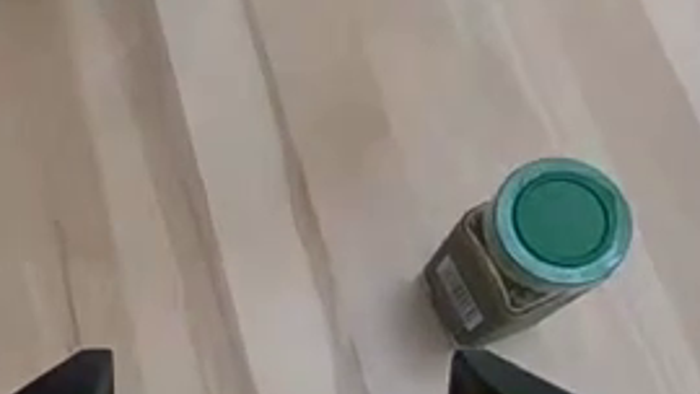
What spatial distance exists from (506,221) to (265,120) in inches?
6.24

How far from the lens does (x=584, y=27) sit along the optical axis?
1.458ft

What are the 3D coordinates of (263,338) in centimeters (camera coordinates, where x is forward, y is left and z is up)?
(37.2, 4.0, -6.3)

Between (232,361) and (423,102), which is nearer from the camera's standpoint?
(232,361)

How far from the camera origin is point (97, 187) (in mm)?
388

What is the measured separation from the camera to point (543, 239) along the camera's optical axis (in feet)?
0.944

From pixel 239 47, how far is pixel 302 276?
0.122 metres

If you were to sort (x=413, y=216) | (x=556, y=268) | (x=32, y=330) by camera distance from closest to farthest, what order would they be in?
(x=556, y=268) → (x=32, y=330) → (x=413, y=216)

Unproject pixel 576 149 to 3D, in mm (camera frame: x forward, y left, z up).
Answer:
(421, -103, 22)

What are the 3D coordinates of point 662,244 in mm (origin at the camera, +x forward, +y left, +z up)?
(408, -138, -22)

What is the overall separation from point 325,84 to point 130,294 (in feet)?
0.459

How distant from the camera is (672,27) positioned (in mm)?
450

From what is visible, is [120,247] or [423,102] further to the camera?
[423,102]

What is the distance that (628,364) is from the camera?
0.387 m

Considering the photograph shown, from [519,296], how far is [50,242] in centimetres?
21.1

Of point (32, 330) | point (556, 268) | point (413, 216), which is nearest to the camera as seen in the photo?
point (556, 268)

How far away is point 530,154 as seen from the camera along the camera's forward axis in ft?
1.368

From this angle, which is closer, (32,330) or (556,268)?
(556,268)

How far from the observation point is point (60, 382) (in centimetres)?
8.7

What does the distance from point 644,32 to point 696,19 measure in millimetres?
27

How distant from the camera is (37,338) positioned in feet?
1.180

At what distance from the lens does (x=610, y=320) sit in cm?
39.3

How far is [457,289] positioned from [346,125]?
109mm
